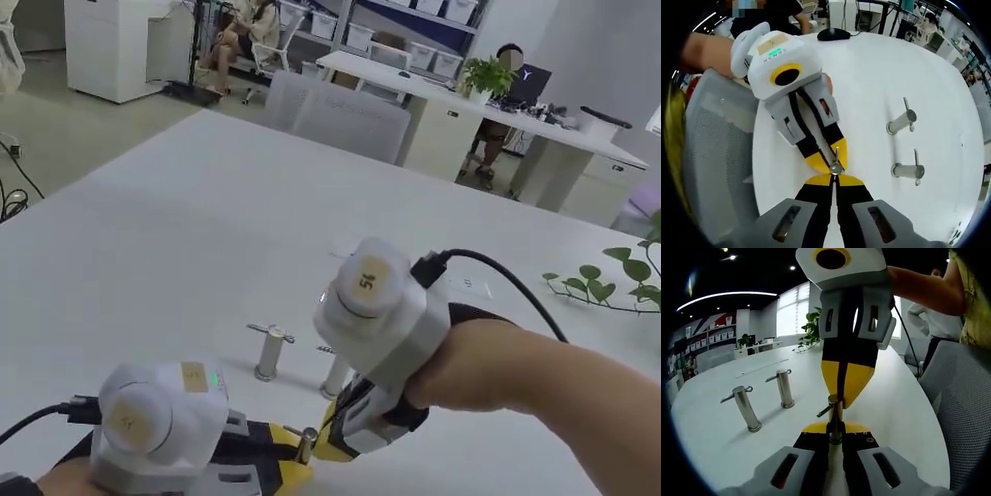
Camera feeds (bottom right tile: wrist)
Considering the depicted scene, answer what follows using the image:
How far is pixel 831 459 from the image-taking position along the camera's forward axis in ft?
0.29

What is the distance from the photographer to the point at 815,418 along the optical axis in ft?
0.50

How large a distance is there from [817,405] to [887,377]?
22.7cm

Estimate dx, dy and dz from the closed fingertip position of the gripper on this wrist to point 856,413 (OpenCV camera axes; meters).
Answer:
(0.033, 0.004, 0.048)

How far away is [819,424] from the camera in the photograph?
9.5 cm

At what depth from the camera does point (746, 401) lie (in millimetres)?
101

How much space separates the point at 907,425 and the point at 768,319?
17.664ft

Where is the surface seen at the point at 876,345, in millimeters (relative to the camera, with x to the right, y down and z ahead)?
(36, -24, 84)

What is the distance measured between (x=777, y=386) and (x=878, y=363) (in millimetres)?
404

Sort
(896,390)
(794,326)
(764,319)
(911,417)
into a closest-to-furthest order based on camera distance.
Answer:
(911,417), (896,390), (794,326), (764,319)

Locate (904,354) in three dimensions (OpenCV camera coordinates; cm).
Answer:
(123.7, -33.8, 159.6)

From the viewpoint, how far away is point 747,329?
359.0 cm

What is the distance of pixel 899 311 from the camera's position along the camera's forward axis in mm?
1703

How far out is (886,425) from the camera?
13.2cm

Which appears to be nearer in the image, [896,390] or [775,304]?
[896,390]

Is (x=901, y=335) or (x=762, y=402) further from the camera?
(x=901, y=335)

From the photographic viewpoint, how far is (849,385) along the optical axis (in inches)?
3.74

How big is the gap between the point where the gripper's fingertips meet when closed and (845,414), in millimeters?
47

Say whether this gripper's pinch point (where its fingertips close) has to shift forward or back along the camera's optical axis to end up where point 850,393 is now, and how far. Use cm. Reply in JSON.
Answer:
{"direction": "back", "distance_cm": 1.9}

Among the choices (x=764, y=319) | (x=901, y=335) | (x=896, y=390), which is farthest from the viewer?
(x=764, y=319)

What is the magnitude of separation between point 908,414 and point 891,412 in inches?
1.35

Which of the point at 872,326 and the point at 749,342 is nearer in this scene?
the point at 872,326

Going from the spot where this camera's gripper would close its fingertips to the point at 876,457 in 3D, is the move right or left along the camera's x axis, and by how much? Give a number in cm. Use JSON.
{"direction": "right", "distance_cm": 2.4}

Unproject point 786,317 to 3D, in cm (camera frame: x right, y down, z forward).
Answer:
(-171.6, -207.0, 330.0)

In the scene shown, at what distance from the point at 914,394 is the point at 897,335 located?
7.357 ft

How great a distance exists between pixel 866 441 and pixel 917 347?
1956mm

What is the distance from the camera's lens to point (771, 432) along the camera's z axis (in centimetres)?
11.7
